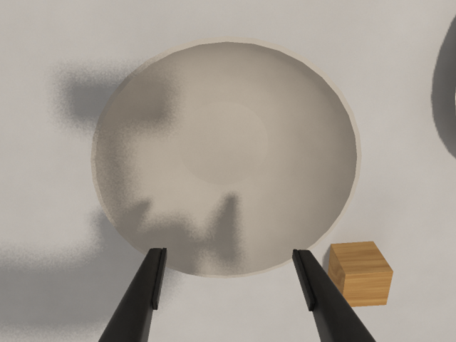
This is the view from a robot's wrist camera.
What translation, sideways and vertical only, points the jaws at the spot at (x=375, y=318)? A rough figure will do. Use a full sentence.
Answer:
Lining up the fingers on the spot at (x=375, y=318) means moving them 18 cm to the right and 21 cm down.
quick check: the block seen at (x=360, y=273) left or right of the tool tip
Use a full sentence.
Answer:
To center on the block seen at (x=360, y=273), the arm must translate right.
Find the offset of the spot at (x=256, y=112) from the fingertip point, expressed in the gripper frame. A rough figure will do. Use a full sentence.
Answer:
The arm brings its fingertips to the spot at (x=256, y=112) by translating the gripper 3 cm to the right, 3 cm up and 13 cm forward.
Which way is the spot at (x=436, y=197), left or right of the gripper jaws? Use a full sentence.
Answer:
The side of the gripper that the spot at (x=436, y=197) is on is the right.
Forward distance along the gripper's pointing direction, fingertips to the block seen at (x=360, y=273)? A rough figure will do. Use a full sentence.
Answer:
In the pointing direction, the distance still to close between the jaws and the block seen at (x=360, y=273) is 10 cm.
